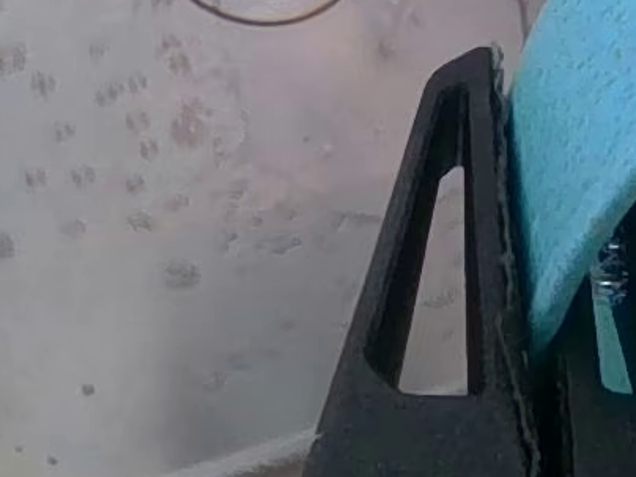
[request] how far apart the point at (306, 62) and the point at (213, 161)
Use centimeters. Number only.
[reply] 6.9
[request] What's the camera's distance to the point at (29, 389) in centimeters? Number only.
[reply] 48.3
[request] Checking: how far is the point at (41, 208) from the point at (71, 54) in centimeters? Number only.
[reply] 7.5
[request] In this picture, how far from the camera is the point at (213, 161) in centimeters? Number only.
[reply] 50.3
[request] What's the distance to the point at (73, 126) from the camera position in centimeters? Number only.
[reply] 49.4
